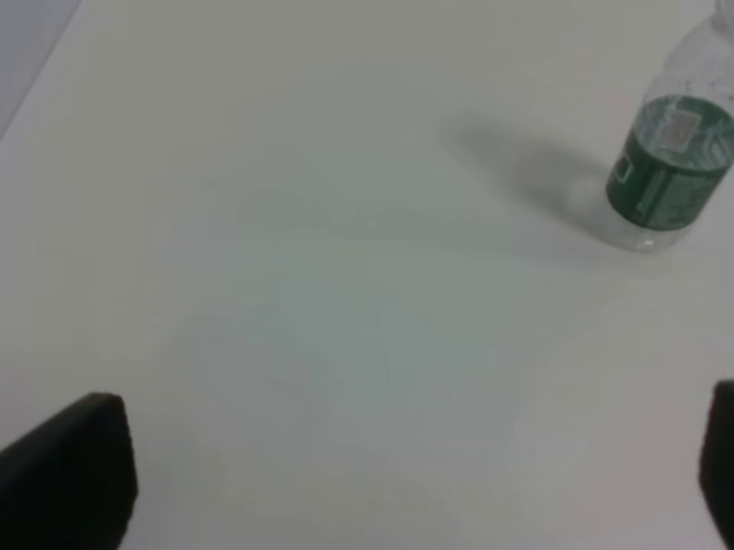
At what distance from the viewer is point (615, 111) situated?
480 millimetres

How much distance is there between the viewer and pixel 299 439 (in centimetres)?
32.1

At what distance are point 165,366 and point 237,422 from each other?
0.161 ft

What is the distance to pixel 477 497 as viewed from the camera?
30.5 cm

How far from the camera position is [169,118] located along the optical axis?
464mm

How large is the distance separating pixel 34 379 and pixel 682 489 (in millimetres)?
302

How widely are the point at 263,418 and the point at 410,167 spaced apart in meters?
0.191

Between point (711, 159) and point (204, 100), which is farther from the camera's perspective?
point (204, 100)

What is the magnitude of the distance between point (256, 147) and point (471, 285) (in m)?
0.170

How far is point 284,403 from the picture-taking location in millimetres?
332

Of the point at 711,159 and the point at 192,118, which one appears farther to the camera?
the point at 192,118

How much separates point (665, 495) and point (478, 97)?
0.287m

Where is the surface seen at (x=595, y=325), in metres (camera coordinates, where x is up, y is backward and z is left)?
(-0.029, -0.366, -0.120)

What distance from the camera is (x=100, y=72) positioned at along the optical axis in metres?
0.495

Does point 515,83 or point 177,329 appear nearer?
point 177,329

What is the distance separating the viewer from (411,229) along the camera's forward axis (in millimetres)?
405

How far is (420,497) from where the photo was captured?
0.305m

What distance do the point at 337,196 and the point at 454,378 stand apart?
139 millimetres

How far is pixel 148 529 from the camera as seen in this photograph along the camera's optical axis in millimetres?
292

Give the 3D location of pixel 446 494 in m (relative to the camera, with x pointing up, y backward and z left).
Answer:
(-0.098, -0.306, -0.035)

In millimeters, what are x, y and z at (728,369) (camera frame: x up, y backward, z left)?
(-49, -351, -181)
